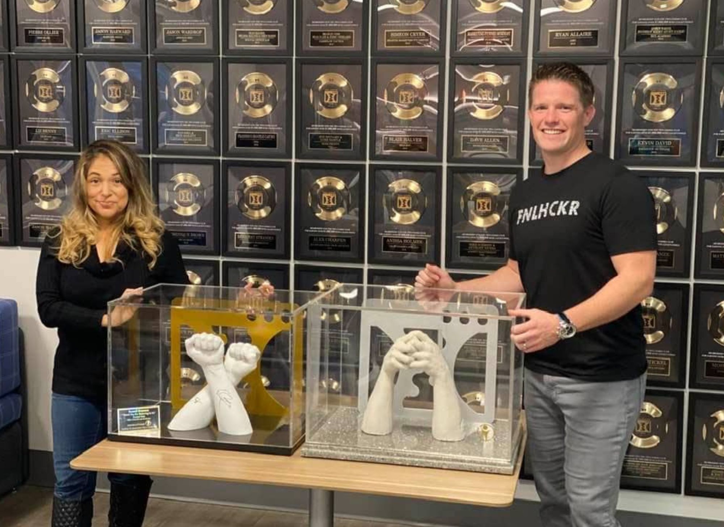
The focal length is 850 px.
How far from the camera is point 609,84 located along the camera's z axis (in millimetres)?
2613

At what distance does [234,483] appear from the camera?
312 cm

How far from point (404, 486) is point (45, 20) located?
7.25ft

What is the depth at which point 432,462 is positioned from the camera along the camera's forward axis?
174 centimetres

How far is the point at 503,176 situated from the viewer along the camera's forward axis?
8.95 feet

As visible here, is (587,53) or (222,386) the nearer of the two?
(222,386)

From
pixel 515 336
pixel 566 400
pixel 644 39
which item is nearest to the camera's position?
pixel 515 336

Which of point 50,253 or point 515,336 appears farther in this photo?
point 50,253

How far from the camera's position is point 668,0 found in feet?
8.35

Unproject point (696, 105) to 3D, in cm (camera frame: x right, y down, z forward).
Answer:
(101, -48, 257)

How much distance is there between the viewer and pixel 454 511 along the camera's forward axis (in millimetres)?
2939

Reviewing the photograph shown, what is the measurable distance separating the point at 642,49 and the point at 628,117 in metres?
0.21

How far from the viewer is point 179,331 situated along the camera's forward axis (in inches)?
75.5

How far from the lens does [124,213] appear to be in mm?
2338

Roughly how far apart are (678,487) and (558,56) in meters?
1.43

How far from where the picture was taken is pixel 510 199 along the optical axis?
7.57 feet

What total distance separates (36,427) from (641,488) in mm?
2217

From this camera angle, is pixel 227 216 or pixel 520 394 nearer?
pixel 520 394

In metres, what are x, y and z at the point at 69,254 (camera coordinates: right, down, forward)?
(-0.77, -0.02, 2.24)

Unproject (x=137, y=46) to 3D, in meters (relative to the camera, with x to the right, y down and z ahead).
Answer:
(-0.77, -0.75, 2.93)

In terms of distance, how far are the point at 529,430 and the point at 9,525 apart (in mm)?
1909

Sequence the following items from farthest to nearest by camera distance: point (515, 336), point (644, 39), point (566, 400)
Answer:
point (644, 39), point (566, 400), point (515, 336)

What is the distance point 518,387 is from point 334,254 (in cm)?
119
